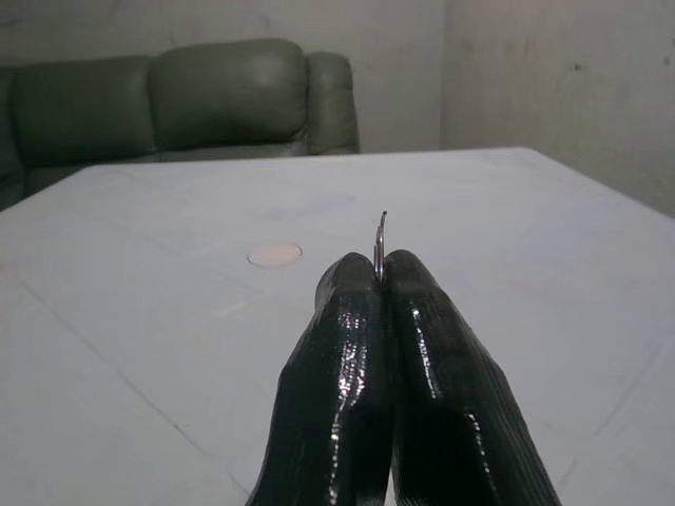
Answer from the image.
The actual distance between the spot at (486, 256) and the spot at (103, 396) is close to 12 inches.
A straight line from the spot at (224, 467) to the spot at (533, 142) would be 35 inches long.
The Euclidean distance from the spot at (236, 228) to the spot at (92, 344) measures 8 inches.
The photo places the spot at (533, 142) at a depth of 35 inches.
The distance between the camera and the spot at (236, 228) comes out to 18 inches.
